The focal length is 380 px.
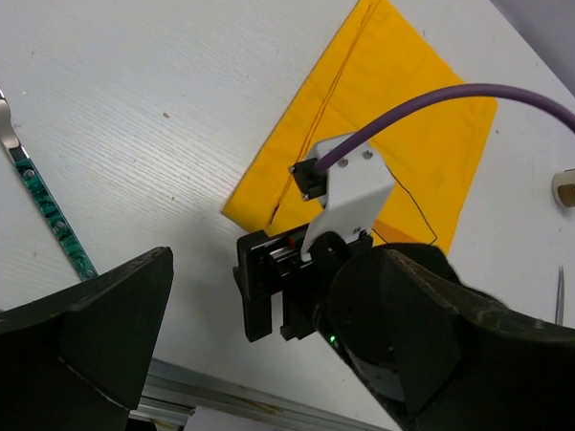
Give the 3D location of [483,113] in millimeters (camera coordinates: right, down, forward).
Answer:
(311, -162, 591)

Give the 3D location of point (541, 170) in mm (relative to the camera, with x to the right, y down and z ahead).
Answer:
(453, -80, 664)

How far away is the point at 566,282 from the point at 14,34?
0.858 meters

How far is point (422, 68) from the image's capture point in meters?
0.533

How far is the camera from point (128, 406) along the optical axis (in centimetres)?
11.2

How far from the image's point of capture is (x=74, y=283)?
311mm

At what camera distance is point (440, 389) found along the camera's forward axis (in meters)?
0.089

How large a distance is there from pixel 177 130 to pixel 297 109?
0.455 ft

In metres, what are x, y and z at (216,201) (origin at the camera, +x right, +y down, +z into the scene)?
(-0.071, -0.014, 0.375)

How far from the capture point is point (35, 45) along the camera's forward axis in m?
0.313

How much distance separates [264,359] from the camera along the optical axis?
38.4 cm

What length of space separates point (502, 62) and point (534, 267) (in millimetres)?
353

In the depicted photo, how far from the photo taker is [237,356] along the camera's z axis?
37.1 centimetres

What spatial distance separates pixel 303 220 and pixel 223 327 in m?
0.141

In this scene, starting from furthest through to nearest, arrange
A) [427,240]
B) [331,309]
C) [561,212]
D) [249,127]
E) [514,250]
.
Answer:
[561,212], [514,250], [427,240], [249,127], [331,309]

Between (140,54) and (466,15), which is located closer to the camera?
(140,54)

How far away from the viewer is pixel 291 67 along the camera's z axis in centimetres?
43.0

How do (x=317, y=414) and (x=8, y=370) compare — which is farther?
(x=317, y=414)

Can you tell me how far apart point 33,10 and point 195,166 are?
0.186 meters

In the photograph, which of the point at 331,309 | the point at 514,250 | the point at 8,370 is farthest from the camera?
the point at 514,250

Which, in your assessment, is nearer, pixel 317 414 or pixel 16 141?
pixel 16 141

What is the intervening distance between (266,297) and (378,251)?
130 mm

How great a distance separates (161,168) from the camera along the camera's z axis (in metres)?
0.353
